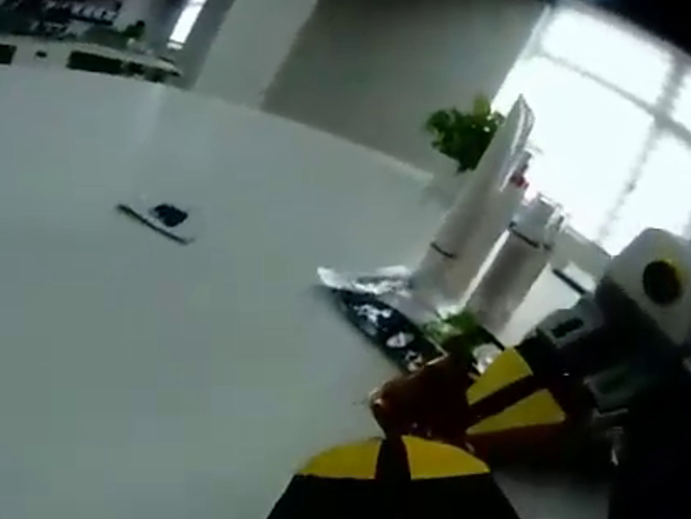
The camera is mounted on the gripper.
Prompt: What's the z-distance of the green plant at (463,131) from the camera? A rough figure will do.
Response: 101 centimeters

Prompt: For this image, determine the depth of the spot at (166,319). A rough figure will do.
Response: 14 centimeters

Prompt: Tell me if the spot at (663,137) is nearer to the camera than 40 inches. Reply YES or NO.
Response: NO

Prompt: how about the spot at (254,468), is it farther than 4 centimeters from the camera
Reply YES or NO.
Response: YES

